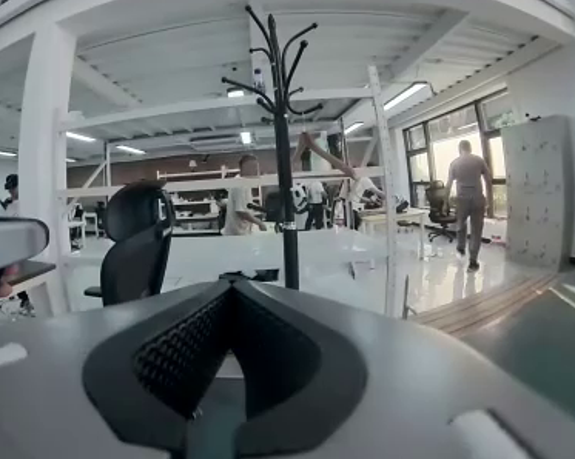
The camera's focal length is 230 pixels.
nearer to lens (the pole seen at (289, 197) / pixel (77, 77)) ... The pole seen at (289, 197)
farther from camera (pixel (211, 114) vs pixel (42, 279)) ... Pixel (211, 114)
depth excess of pixel (63, 28) over pixel (102, 282) ... 31 cm
pixel (433, 217) distance from lens ... 453 cm
